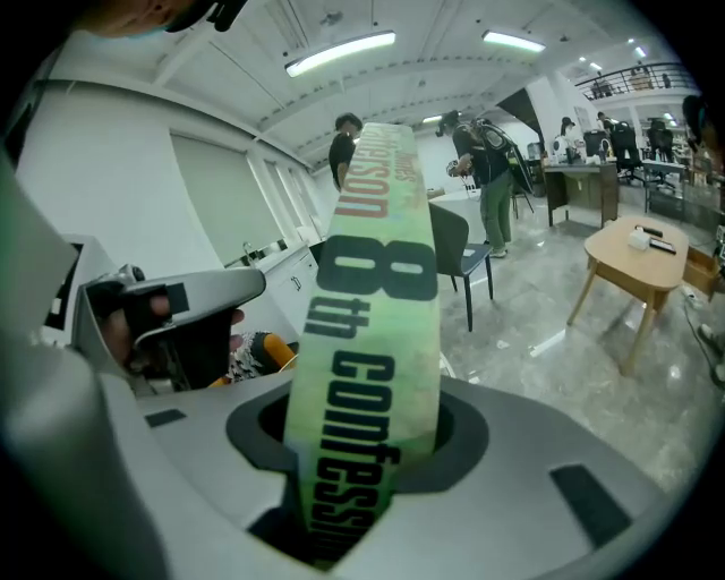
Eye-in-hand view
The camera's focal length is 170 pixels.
<question>Depth to pixel (275, 177), please. Roughly is fine. Spell it out.</question>
<answer>Two hundred ninety-five centimetres</answer>
<question>Please verify whether the lens is less than 140 centimetres from pixel (452, 244). True or false?</question>
<answer>True</answer>
<question>Measure how far pixel (267, 284) and pixel (404, 279) are from each other. Roughly is fine. Spell it out.</question>
<answer>One hundred eighteen centimetres</answer>
